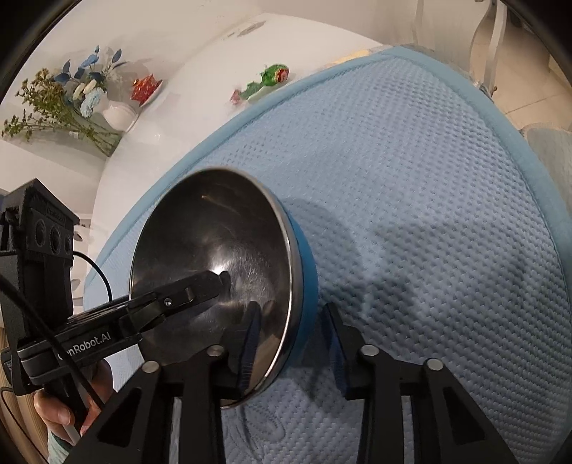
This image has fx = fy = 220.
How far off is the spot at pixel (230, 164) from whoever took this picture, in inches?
7.7

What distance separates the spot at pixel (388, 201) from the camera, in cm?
12.9

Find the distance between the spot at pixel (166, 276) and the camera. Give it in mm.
136

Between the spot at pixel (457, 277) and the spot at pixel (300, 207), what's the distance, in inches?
4.6

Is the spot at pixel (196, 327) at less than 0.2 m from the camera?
yes

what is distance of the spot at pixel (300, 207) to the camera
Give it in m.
0.155

